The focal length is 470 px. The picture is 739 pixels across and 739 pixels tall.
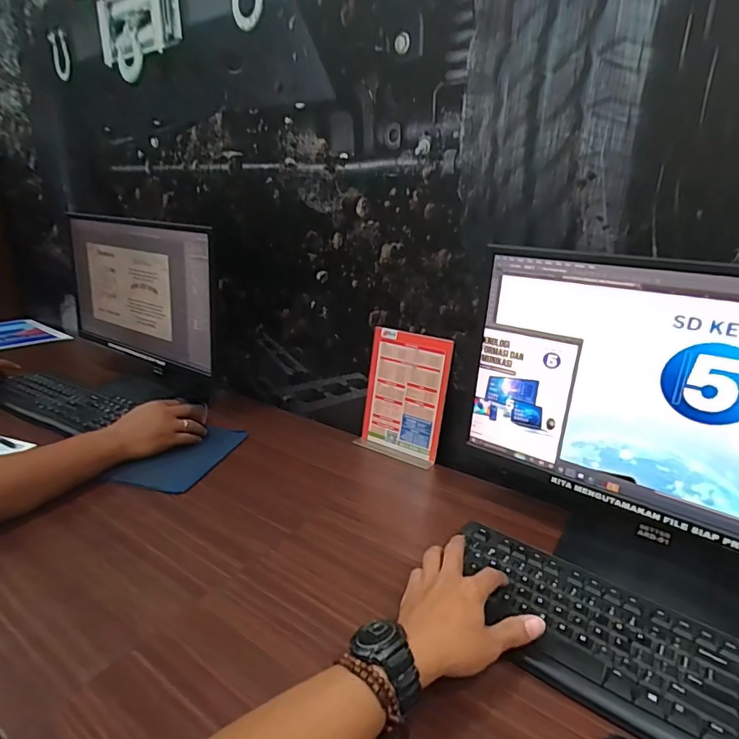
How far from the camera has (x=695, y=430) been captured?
0.499 m

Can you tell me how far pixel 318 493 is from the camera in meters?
0.793

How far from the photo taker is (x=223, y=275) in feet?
3.304

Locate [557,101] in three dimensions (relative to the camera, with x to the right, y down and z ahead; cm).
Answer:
(24.1, -34.4, 60.2)

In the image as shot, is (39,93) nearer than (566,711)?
No

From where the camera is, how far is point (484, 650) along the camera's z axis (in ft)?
1.292

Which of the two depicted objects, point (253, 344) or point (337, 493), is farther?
point (253, 344)

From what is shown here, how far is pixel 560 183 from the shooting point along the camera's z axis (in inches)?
24.53

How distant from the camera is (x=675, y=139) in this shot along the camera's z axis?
545 millimetres

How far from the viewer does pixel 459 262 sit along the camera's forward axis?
28.74 inches

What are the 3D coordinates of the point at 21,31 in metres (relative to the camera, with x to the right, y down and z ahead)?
(-0.959, -0.933, 1.293)

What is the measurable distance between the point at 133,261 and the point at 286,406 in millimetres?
439

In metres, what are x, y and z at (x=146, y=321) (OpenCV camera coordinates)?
(-0.481, -0.104, 1.011)

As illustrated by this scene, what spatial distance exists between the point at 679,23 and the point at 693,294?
0.310m

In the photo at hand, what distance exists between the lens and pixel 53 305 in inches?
70.06

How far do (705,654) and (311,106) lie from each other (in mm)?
915

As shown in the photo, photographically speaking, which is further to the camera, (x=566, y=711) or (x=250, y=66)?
(x=250, y=66)

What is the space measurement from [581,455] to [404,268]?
394 mm

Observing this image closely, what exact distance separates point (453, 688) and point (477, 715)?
0.029m

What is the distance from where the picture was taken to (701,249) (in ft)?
1.813

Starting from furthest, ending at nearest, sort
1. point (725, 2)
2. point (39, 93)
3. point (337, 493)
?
1. point (39, 93)
2. point (337, 493)
3. point (725, 2)

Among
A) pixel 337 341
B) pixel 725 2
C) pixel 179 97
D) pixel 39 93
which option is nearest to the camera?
pixel 725 2

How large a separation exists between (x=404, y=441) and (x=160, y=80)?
3.106 ft
